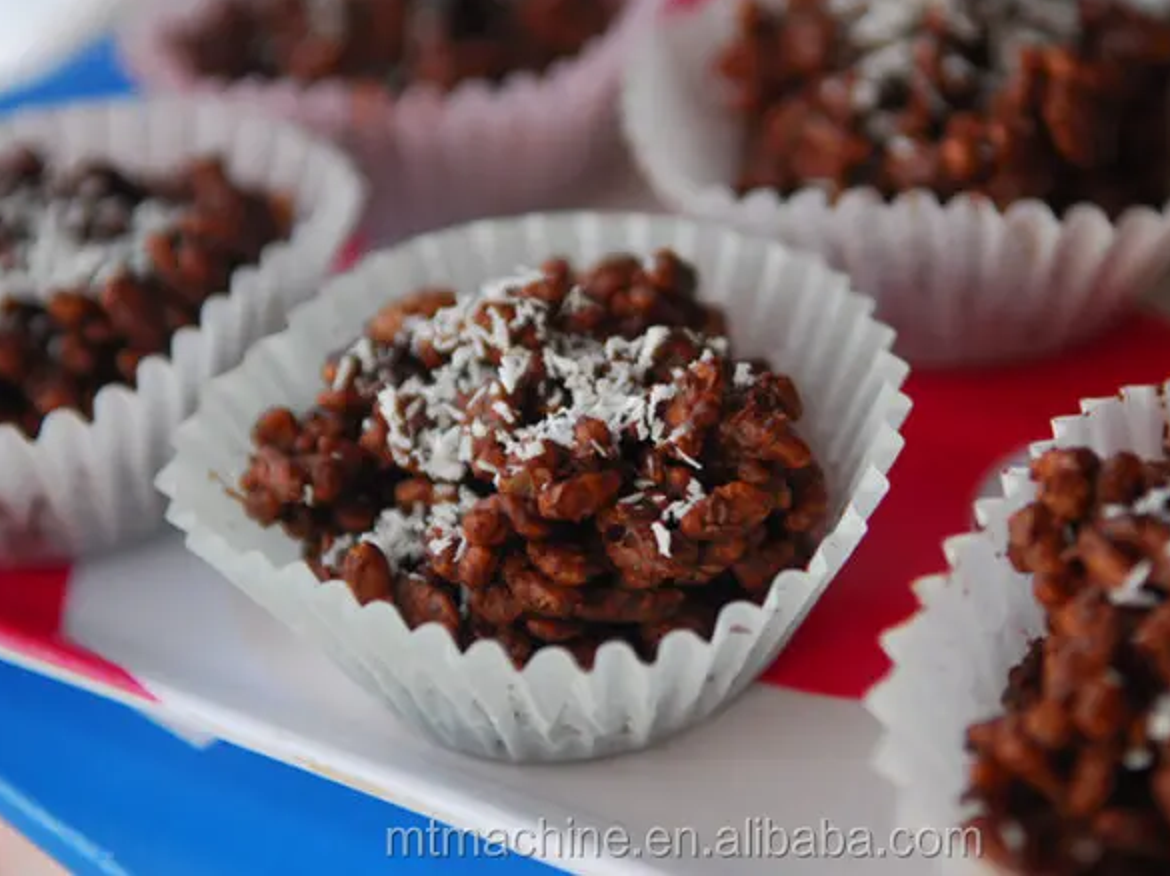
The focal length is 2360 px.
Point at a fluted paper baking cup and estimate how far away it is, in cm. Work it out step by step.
Position in the image: (551, 683)
Endpoints: (227, 575), (899, 395)
Span in the image = sqrt((899 - 227)**2 + (575 - 395)**2) = 696 px
True span ~ 6.3 cm
Distance from the camera = focal length * true span / span in the image = 2360 * 6.3 / 696 = 21.4 cm
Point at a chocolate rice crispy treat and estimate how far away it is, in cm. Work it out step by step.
Position in the image: (549, 465)
Endpoints: (249, 465), (817, 465)
Span in the image = 817 - 249 = 568 px
True span ~ 5.0 cm
Distance from the camera = focal length * true span / span in the image = 2360 * 5.0 / 568 = 20.8 cm
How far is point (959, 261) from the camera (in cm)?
23.8
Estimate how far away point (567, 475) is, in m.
0.20
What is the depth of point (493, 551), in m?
0.20
